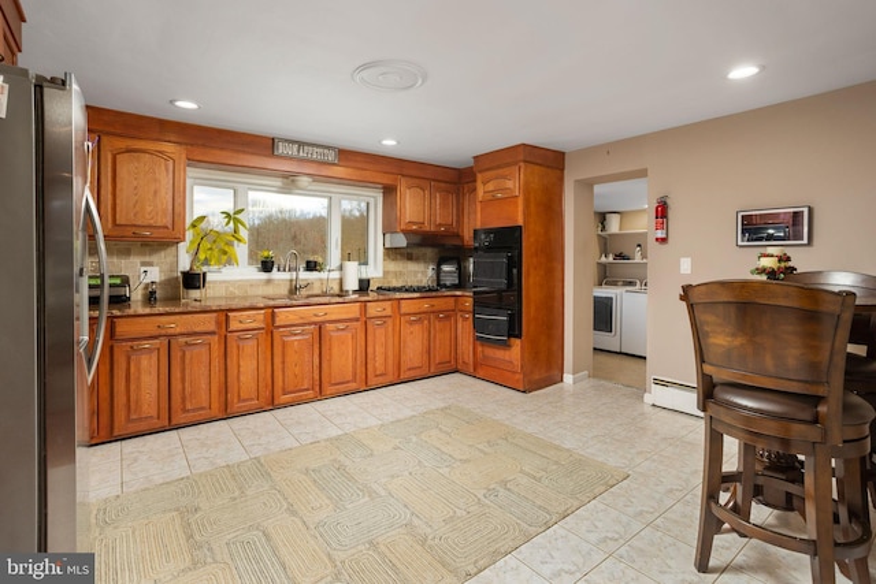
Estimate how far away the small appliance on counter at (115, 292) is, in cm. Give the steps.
Endpoints: (88, 288), (131, 288)
Physical span ≈ 32.6 cm
Apparent span = 131 - 88 = 43 px
Focal length ≈ 430 px
Distance from the camera = focal length · physical span / apparent span = 430 · 32.6 / 43 = 326.0 cm
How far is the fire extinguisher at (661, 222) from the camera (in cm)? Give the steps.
Endpoints: (661, 196), (661, 243)
Physical span ≈ 40.3 cm
Apparent span = 243 - 196 = 47 px
Distance from the camera = focal length · physical span / apparent span = 430 · 40.3 / 47 = 368.7 cm
